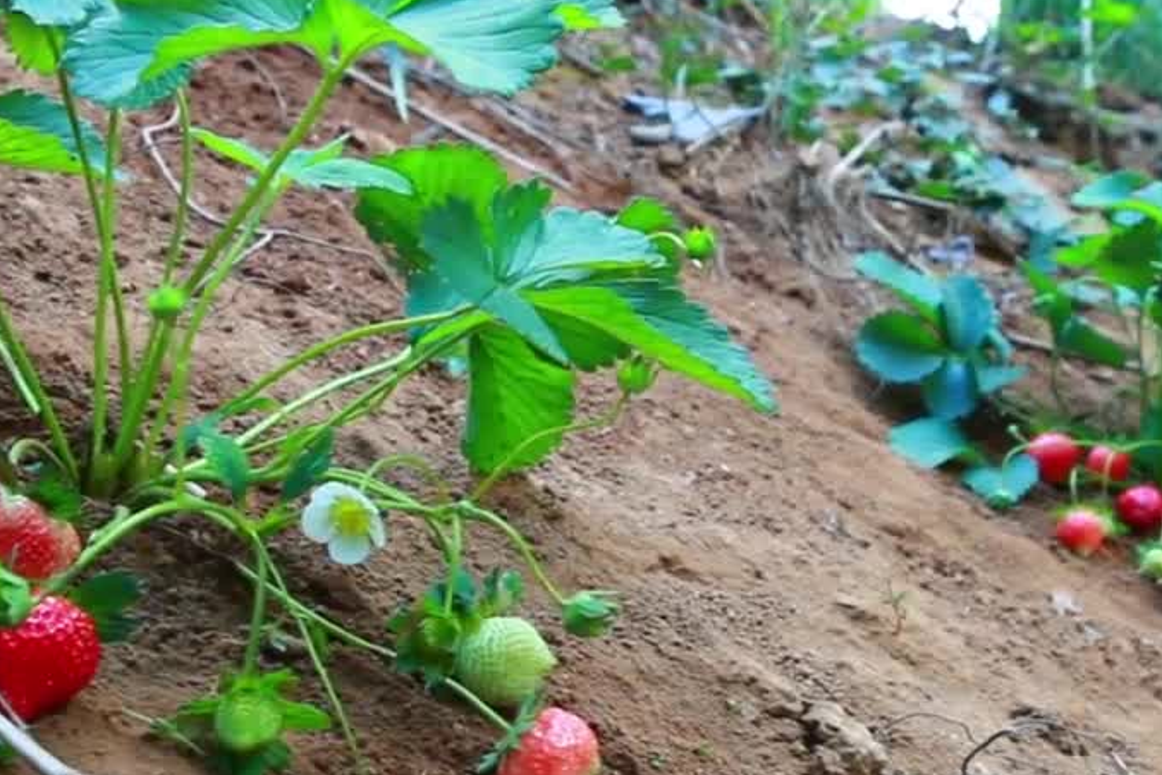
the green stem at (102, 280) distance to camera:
0.74 m.
